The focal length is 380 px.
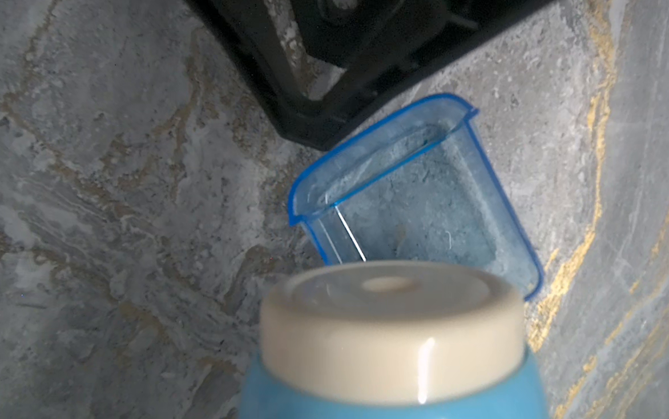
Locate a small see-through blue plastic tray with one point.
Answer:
[420, 206]

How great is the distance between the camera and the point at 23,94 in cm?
14.5

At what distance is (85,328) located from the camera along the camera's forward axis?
148 mm

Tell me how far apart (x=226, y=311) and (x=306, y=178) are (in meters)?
0.051

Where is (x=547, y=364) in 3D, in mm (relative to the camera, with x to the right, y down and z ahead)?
(73, 50, 121)

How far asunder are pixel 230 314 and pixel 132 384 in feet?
0.139

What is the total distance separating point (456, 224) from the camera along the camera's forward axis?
12.3 cm

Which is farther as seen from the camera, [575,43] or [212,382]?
[212,382]

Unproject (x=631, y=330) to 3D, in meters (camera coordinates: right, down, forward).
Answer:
(0.101, 0.038, 0.115)

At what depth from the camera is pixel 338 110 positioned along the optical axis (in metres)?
0.101

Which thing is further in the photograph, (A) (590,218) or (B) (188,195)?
(B) (188,195)

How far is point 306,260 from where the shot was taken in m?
0.132

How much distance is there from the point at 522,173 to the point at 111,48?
0.456 ft

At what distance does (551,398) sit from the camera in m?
0.121

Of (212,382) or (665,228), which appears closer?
(665,228)

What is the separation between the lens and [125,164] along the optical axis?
5.55 inches

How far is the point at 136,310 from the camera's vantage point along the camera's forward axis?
144mm

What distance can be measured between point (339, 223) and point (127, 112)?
3.03 inches
